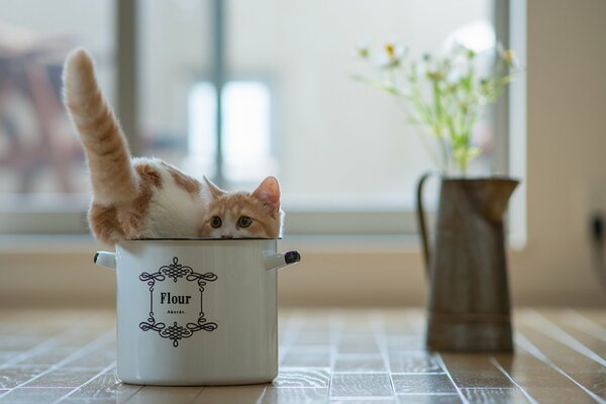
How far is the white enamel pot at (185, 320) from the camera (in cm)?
157.8
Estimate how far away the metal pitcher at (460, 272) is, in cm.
196.8
